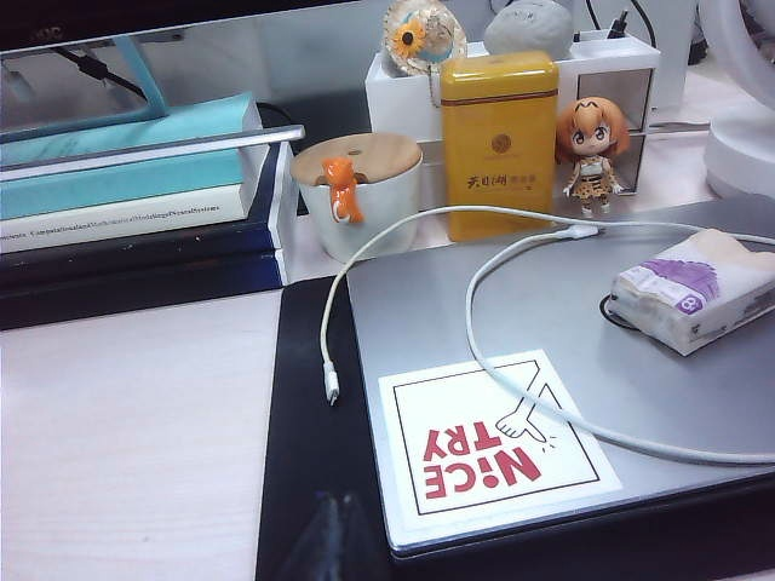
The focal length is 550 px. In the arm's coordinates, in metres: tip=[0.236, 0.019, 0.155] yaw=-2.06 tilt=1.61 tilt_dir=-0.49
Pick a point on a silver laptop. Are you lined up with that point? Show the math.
Silver laptop: pixel (606, 400)
Spot straight below the gripper: below the image
Gap right in the image: about 0.095 m
Gap up in the image: about 0.141 m
Image right, in the arm's axes = (cos(yaw), sin(yaw)) = (cos(-2.06), sin(-2.06)) = (-0.470, -0.883)
Image up, in the arm's axes = (-sin(yaw), cos(yaw)) = (0.883, -0.470)
Move = gap right * image right + gap up * image up = 0.095 * (-0.470, -0.883) + 0.141 * (0.883, -0.470) = (0.080, -0.150) m
Goal = tip + move = (0.236, 0.019) + (0.080, -0.150) = (0.316, -0.131) m
Length of the move = sqrt(0.080^2 + (-0.150)^2) = 0.170 m
Lined up (within 0.02 m)? 0.170 >= 0.02, so no
